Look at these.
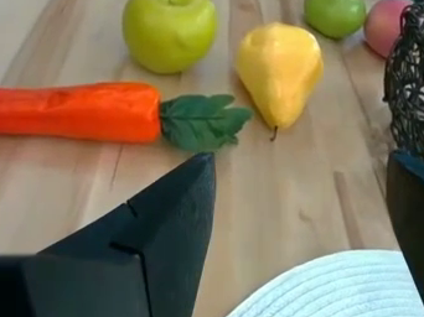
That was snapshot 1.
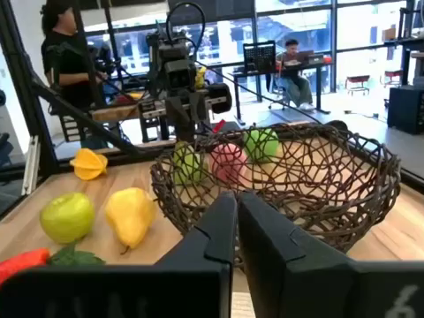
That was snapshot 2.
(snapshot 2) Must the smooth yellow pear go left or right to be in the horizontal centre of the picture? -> Right
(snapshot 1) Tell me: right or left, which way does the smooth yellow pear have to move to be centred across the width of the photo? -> Left
